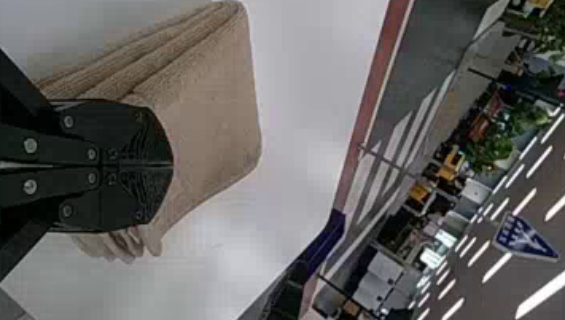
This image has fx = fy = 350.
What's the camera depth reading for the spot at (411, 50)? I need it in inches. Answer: 143.5 inches or so.
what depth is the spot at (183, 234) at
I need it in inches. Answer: About 17.0 inches from the camera.
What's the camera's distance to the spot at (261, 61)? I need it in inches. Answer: Close to 14.9 inches.
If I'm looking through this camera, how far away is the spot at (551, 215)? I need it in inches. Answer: Somewhere near 227.6 inches.
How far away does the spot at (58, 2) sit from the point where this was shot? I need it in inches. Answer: I'd estimate 8.0 inches.
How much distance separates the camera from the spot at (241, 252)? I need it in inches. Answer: 23.8 inches or so.
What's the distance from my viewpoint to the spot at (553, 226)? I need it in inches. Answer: Its depth is about 215.1 inches.
